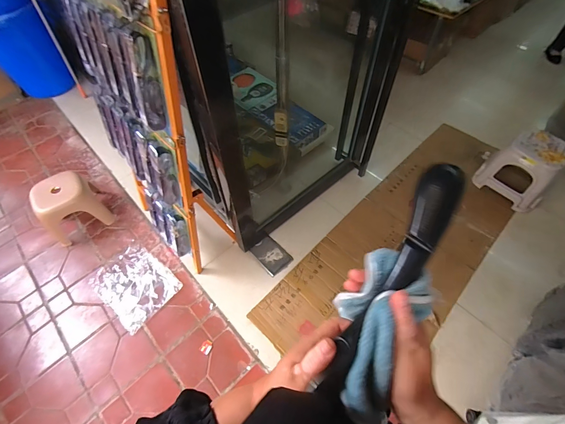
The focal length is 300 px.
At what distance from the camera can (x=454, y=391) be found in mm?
1081

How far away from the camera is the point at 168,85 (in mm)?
733

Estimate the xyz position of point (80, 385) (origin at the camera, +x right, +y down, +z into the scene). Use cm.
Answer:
(-82.6, 71.1, 122.1)

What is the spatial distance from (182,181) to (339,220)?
841 mm

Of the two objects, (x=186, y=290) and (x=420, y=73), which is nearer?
(x=186, y=290)

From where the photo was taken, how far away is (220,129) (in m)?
0.827

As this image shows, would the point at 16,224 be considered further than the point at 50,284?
Yes

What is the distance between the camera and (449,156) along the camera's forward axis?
5.488 ft

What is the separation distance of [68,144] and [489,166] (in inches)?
98.59

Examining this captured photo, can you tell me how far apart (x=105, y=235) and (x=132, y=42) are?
1.209 meters

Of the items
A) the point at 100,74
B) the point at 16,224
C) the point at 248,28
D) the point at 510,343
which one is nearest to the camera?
the point at 100,74

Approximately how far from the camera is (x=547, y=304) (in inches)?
42.01

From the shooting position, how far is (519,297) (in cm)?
129.0

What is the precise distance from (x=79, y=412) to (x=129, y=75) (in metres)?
1.286

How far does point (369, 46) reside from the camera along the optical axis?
1156 millimetres

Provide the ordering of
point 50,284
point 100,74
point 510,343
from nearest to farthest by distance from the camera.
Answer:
point 100,74
point 510,343
point 50,284

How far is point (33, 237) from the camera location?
155.8 cm

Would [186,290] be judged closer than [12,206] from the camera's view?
Yes

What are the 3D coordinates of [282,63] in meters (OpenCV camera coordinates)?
(-0.001, -0.523, 1.051)

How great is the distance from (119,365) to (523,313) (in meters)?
1.723

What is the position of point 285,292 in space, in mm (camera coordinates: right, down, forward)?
(13, 350, 1292)

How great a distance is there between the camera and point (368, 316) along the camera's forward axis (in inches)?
11.81

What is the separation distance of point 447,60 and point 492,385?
7.103ft
